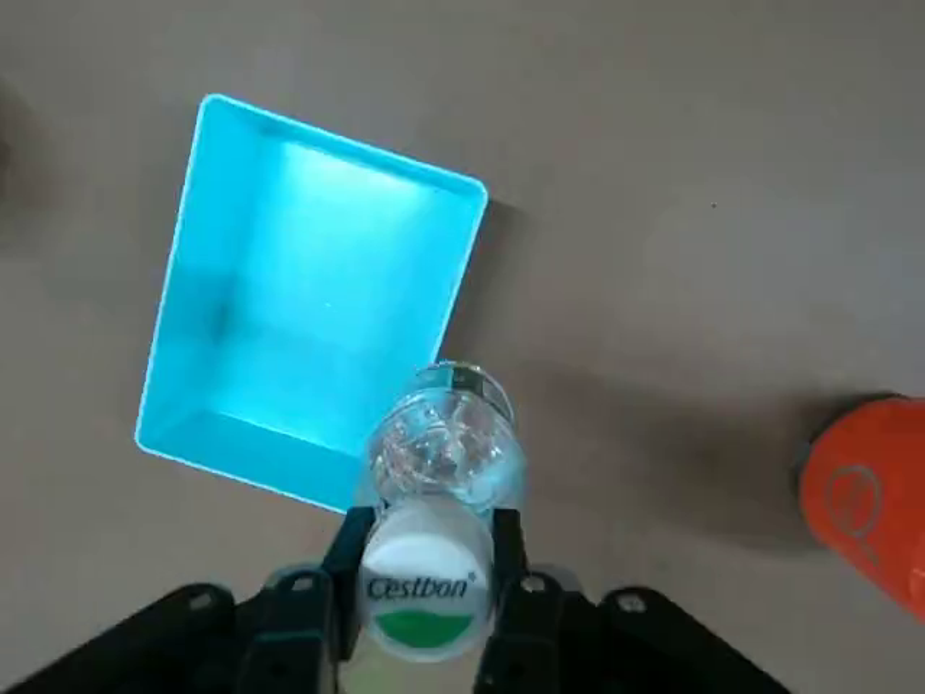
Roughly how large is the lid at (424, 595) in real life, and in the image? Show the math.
Real span ~ 3.6 cm
Opposite edges: (424, 496), (424, 660)
Span in pixels = 660 - 496 = 164 px
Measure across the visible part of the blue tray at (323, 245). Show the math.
Real span ~ 25.9 cm
Opposite edges: (168, 268), (435, 355)
Span in pixels = sqrt((435 - 168)**2 + (355 - 268)**2) = 281 px
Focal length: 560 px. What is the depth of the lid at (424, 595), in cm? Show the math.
Depth = focal length * real span / span in pixels = 560 * 3.6 / 164 = 12.3 cm
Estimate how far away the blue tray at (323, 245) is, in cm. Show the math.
Depth = focal length * real span / span in pixels = 560 * 25.9 / 281 = 51.6 cm
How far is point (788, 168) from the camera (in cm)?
53.3
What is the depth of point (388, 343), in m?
0.585
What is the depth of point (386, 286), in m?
0.572
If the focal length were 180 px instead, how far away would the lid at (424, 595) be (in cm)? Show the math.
Depth = focal length * real span / span in pixels = 180 * 3.6 / 164 = 4.0 cm
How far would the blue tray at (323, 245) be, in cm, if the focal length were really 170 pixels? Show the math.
Depth = focal length * real span / span in pixels = 170 * 25.9 / 281 = 15.7 cm
